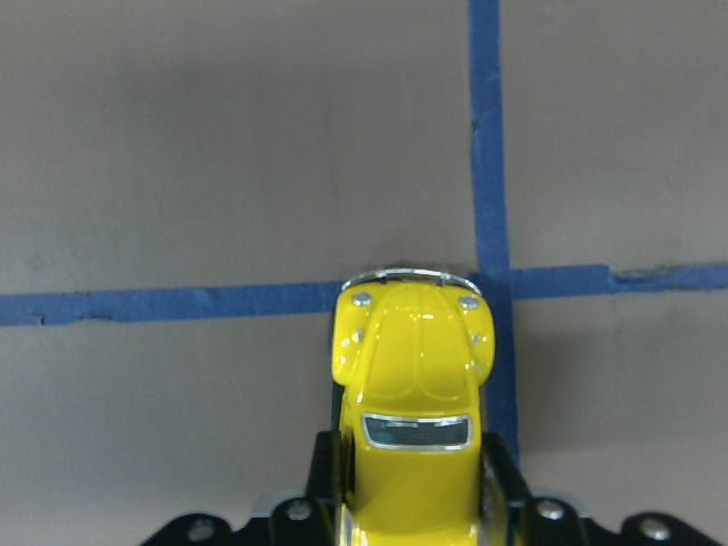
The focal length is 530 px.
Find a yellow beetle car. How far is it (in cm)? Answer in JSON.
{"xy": [413, 347], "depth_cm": 14.5}
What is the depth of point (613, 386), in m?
0.177
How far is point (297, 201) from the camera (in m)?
0.167
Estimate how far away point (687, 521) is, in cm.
18.2
